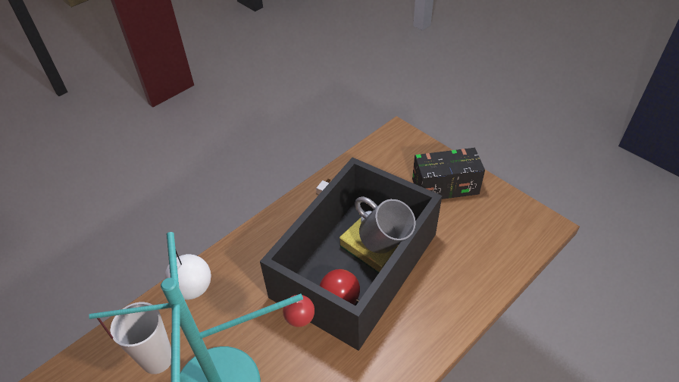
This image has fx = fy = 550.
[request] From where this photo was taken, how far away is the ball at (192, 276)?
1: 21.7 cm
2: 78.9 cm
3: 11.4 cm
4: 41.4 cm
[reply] 2: 78.9 cm
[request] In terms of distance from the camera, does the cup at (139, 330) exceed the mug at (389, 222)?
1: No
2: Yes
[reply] 1: No
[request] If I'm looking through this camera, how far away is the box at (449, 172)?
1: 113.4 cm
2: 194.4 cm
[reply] 1: 113.4 cm
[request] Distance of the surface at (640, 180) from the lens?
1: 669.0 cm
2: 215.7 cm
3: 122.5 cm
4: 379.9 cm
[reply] 2: 215.7 cm
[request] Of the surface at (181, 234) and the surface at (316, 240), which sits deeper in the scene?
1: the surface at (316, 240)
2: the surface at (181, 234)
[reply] 2: the surface at (181, 234)
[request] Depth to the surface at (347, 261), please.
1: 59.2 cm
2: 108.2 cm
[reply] 2: 108.2 cm
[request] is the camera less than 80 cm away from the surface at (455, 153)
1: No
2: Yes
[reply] 1: No
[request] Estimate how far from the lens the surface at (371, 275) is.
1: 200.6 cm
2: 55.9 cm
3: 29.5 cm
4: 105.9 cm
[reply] 4: 105.9 cm
